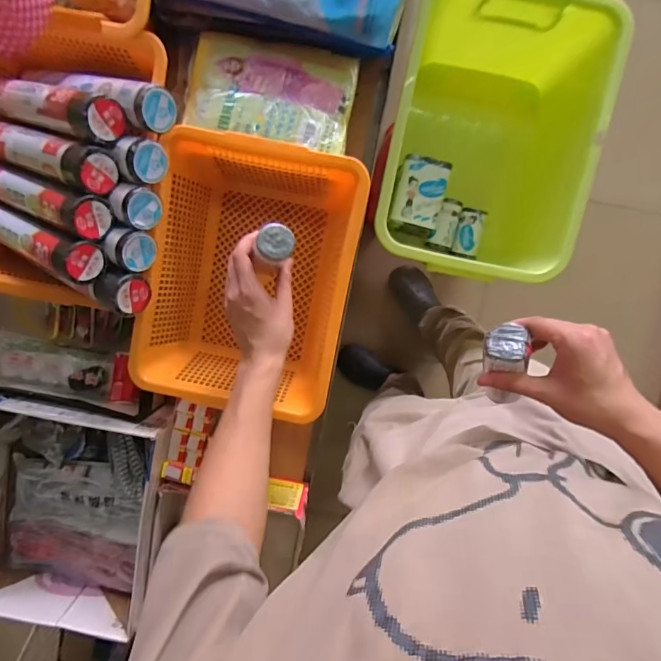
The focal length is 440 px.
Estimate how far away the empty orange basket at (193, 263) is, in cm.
65.8
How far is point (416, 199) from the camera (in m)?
0.946
